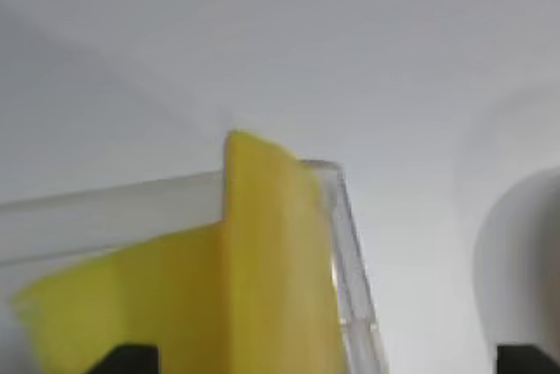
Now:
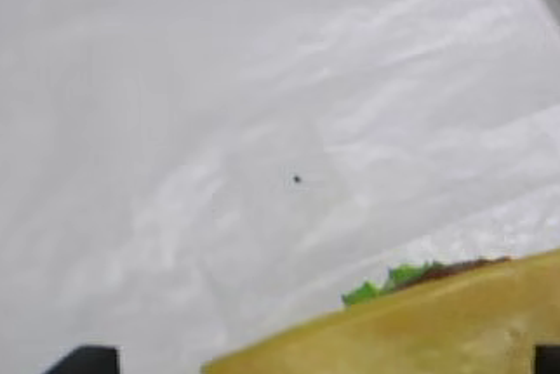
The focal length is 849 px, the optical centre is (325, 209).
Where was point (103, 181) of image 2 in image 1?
out of view
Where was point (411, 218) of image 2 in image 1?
out of view
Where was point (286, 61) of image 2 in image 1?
out of view
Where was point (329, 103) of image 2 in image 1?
out of view
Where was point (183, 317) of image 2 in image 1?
out of view
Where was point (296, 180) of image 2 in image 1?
out of view
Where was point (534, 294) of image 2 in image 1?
out of view
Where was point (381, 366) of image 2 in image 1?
out of view
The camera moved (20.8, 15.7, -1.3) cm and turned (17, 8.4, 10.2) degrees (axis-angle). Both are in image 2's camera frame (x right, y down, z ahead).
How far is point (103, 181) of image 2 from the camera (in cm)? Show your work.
Match in image 1: out of view, so can't triangulate
Depth by eye ≈ 22.2 cm
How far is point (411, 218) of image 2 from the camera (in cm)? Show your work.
Match in image 1: out of view, so can't triangulate
Depth by eye ≈ 23.6 cm
